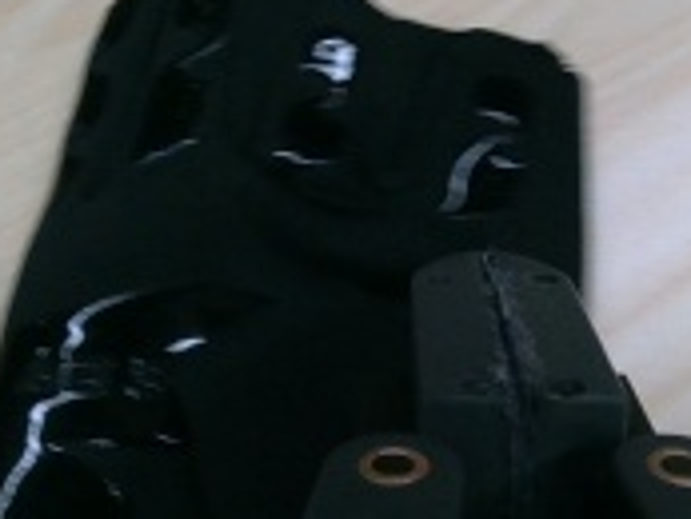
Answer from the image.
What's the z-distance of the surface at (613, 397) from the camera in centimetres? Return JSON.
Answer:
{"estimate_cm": 7.8}
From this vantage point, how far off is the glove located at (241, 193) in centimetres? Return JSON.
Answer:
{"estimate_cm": 13.9}
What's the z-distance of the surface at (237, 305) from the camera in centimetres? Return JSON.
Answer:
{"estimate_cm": 12.7}
